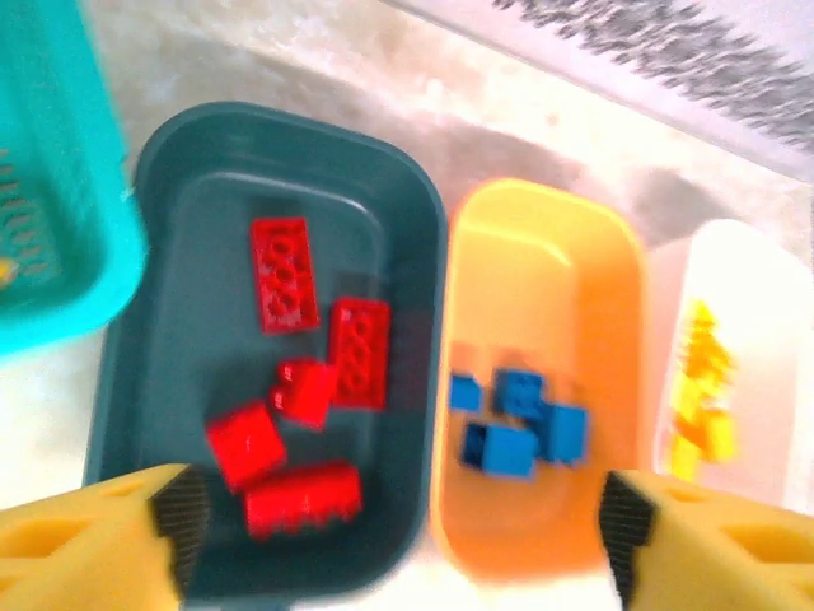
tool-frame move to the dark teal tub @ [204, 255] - 12 cm left, 3 cm down, 21 cm forward
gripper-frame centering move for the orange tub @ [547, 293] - 12 cm right, 9 cm down
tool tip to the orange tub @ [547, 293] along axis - 30 cm
